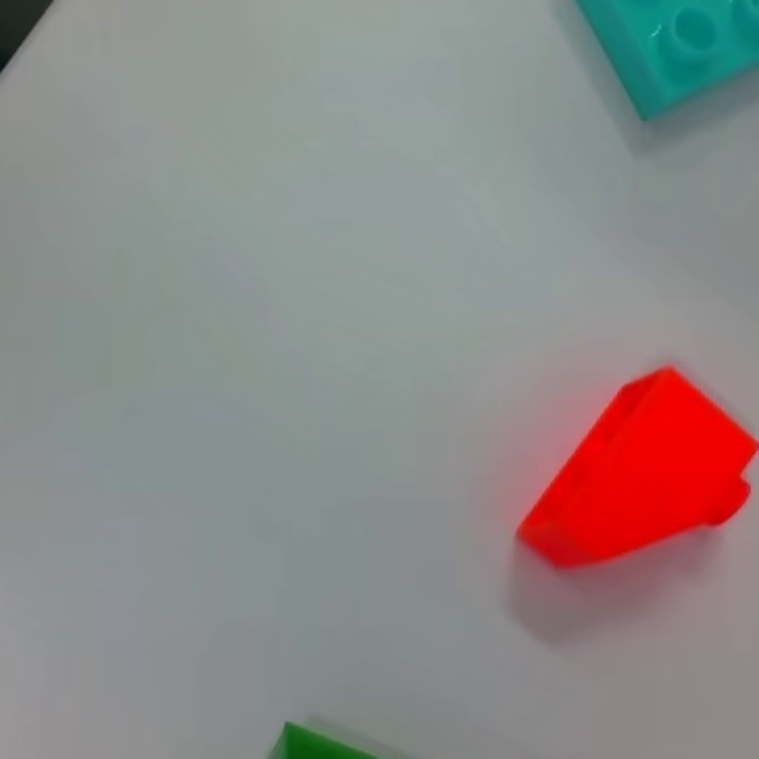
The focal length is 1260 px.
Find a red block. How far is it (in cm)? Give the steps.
Pixel: (651, 474)
Edge pixels: (596, 561), (713, 403)
Apparent span = √((713 - 596)² + (561 - 403)²) = 197 px
Real span ≈ 3.0 cm
Distance = focal length × real span / apparent span = 1260 × 3.0 / 197 = 19.2 cm
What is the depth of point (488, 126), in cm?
21.0
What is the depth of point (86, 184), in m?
0.193
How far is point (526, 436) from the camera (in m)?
0.199
